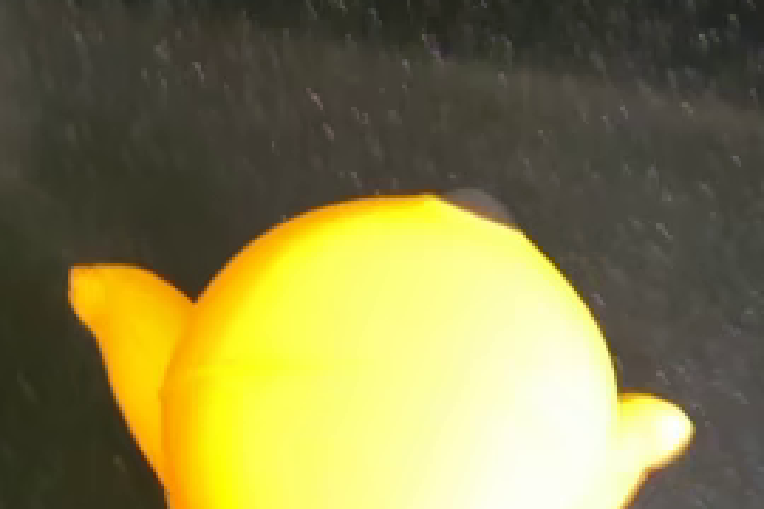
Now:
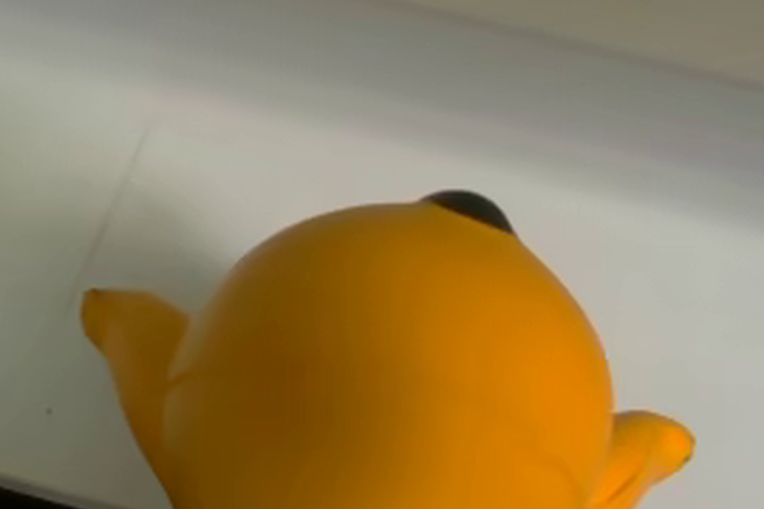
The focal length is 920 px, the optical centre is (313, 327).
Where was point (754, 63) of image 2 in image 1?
out of view
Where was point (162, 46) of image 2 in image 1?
out of view
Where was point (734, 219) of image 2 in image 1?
out of view
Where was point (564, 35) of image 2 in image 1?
out of view
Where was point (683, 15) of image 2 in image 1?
out of view
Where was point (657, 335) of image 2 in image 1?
out of view
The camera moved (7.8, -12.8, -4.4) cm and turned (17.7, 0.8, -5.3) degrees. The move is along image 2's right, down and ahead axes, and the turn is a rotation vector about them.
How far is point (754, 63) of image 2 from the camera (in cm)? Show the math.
Match in image 1: out of view, so can't triangulate
Depth by eye ≈ 30.0 cm
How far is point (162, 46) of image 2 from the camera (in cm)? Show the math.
Match in image 1: out of view, so can't triangulate
Depth by eye ≈ 30.5 cm
